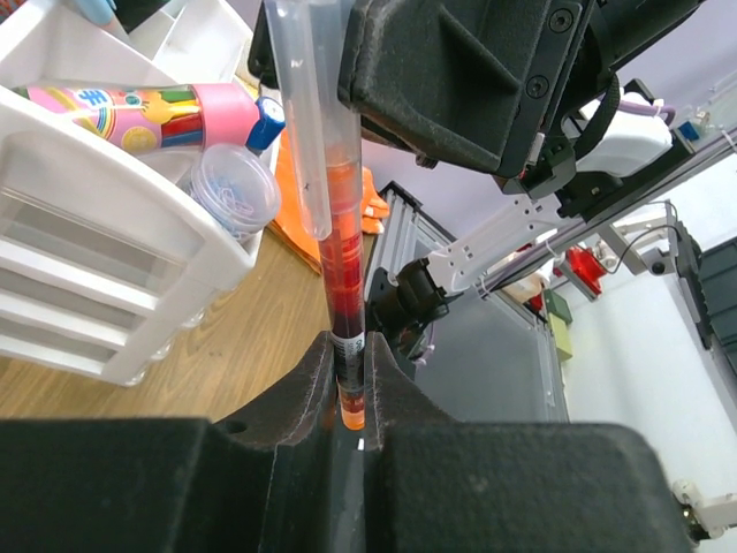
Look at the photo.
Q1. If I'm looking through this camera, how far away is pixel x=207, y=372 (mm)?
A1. 488 mm

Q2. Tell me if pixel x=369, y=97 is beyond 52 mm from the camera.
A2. Yep

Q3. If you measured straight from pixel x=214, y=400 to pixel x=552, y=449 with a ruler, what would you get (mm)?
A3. 494 mm

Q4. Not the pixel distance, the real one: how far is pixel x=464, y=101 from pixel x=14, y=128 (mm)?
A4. 216 mm

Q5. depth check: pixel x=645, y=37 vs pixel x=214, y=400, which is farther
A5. Pixel x=214, y=400

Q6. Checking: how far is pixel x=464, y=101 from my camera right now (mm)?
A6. 118 mm

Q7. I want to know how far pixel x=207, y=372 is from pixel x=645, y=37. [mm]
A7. 466 mm

